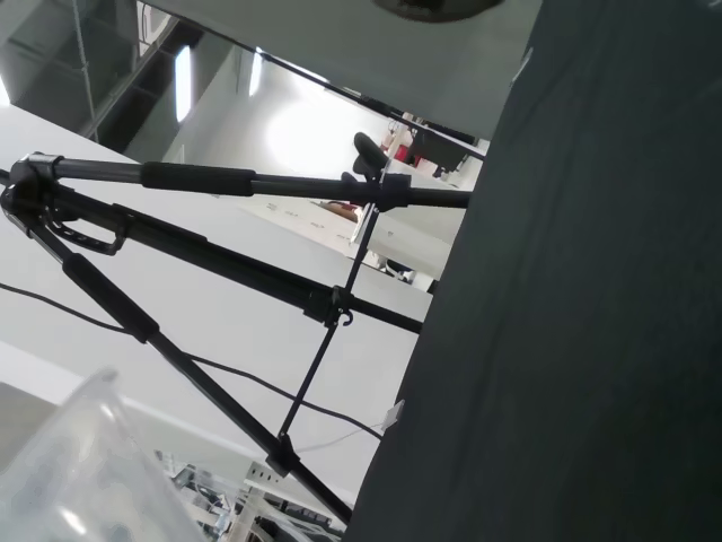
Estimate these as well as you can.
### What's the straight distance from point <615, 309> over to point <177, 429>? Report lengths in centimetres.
192.7 centimetres

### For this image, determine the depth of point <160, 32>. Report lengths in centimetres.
624.9 centimetres

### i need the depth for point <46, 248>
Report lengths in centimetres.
79.5 centimetres

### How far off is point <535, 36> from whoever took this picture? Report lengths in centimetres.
74.7 centimetres

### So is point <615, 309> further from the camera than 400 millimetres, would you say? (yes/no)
No

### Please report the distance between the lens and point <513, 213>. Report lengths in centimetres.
47.5 centimetres

